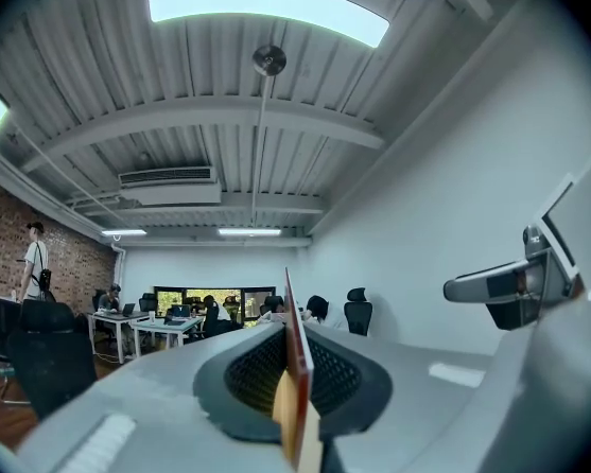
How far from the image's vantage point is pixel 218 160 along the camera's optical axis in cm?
192.7

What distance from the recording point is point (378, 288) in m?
1.812

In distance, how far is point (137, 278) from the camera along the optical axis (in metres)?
2.981

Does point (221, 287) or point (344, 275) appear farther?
point (221, 287)

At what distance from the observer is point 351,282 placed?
2.347 meters

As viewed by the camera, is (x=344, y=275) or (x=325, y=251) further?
(x=325, y=251)

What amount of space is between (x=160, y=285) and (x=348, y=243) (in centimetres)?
439.5

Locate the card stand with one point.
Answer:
[295,332]

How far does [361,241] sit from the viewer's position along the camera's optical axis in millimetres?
2181

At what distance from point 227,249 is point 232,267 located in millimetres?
496

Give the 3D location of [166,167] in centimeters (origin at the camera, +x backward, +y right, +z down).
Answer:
(-178.4, -180.7, -101.3)

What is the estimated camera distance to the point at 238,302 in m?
3.427

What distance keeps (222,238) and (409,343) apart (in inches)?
151.97

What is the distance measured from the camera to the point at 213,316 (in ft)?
7.082

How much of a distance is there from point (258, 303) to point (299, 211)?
273.2 centimetres

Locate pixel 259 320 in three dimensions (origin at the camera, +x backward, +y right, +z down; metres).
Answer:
(-2.028, -0.488, 1.172)

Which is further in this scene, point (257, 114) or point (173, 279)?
point (173, 279)

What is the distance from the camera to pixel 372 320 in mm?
1823
